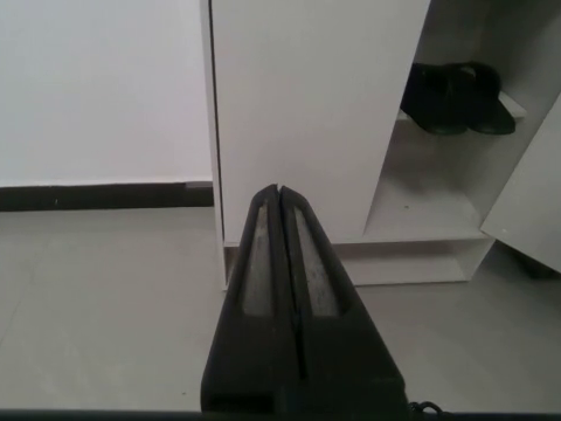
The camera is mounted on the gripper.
Work out how far point [67, 142] is from the camera's viewpoint.
Answer: 0.746 meters, roughly.
Work out how far point [530, 95] is from the camera's viewpoint.
Answer: 0.590 meters, roughly.
Work out how far point [74, 166] is from the camera's viewpoint.
Answer: 0.784 meters, roughly.
Work out how far point [69, 338] is from the camera's viewpoint.
Answer: 0.632 meters, roughly.
Work out how far point [137, 227] is from the camera's viewpoint.
Answer: 0.812 meters, roughly.
